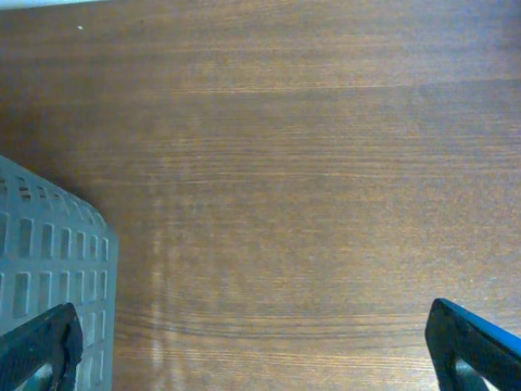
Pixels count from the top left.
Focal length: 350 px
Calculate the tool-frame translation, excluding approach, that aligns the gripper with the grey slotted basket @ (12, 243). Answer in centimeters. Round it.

left by 15cm, then down by 5cm

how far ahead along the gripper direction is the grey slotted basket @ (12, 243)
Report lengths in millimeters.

roughly 112mm

